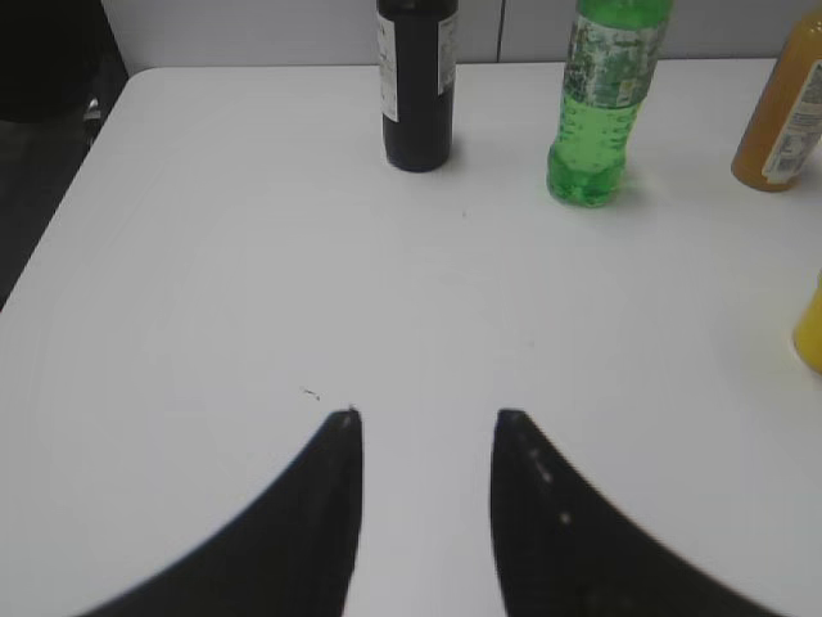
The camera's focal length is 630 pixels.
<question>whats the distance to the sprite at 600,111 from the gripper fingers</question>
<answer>Around 0.371 meters to the sprite at 600,111.</answer>
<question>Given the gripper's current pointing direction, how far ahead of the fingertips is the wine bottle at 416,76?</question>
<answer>Around 0.397 meters forward.</answer>
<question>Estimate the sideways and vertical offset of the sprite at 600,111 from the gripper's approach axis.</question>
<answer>The gripper should go 0.122 meters right and 0.036 meters up.</answer>
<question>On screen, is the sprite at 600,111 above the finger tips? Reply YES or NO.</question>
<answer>YES.</answer>
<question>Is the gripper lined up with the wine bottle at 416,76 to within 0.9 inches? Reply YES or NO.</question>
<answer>NO</answer>
